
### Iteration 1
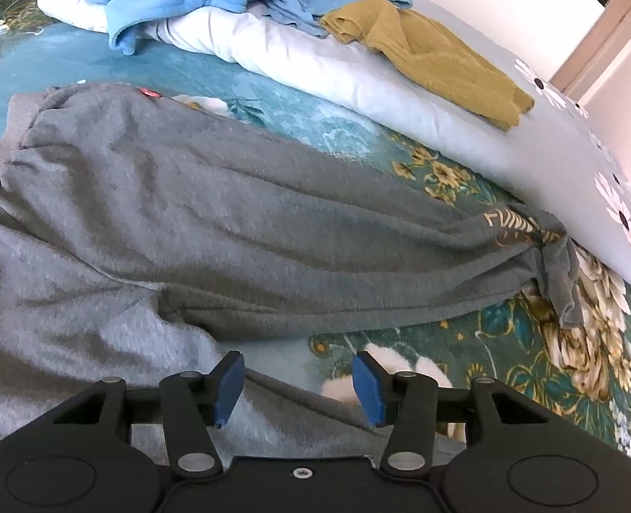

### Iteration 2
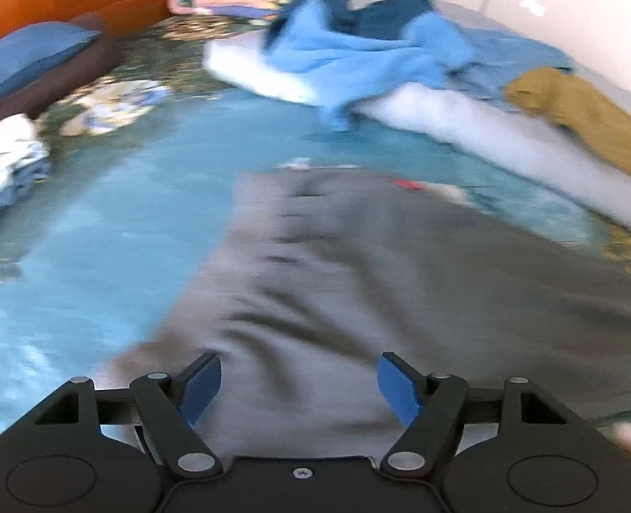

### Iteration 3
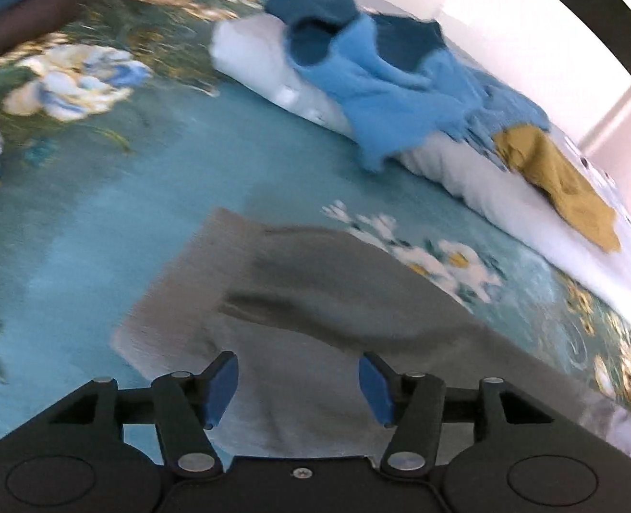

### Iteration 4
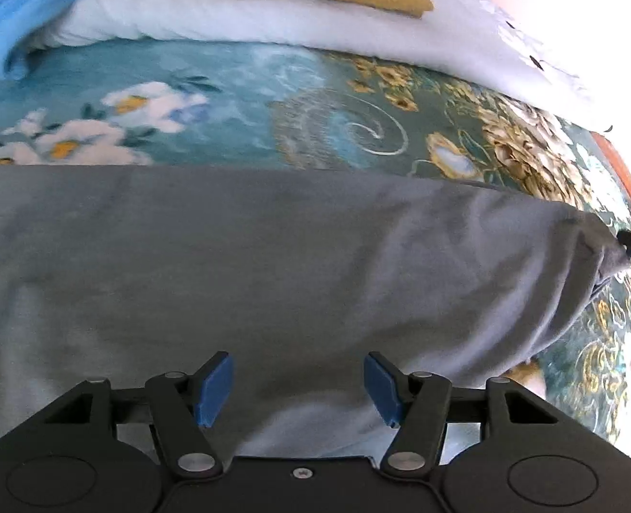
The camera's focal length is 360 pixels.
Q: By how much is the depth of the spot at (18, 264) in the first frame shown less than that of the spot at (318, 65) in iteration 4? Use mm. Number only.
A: 198
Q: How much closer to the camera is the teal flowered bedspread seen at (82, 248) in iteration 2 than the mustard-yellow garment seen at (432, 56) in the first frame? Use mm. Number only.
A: 163
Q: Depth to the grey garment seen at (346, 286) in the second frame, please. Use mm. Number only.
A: 278
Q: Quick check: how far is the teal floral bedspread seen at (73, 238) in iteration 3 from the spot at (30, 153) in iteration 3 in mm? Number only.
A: 127
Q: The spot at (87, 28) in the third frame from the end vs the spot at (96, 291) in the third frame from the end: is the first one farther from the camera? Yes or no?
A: Yes
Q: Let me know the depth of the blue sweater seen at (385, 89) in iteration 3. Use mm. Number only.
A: 384
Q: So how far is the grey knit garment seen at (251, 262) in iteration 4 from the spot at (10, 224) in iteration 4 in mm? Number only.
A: 164
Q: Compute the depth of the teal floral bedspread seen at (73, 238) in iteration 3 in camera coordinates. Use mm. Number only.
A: 234
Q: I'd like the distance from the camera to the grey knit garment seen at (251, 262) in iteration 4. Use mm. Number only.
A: 232
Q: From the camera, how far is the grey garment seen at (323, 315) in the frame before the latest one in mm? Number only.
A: 240
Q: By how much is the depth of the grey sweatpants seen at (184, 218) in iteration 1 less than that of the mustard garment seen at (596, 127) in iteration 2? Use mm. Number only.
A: 134
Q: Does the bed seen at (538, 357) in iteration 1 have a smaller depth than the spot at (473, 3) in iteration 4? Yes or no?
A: Yes
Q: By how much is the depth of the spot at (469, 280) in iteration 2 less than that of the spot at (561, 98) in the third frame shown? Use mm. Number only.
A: 1098
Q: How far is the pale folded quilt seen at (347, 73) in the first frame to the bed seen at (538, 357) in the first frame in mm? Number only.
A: 410
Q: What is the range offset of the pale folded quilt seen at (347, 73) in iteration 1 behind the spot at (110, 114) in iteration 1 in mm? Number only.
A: 140
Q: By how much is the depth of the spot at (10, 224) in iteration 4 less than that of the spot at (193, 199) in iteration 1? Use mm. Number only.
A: 127
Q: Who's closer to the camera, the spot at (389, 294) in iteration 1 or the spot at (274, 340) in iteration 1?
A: spot at (274, 340) in iteration 1
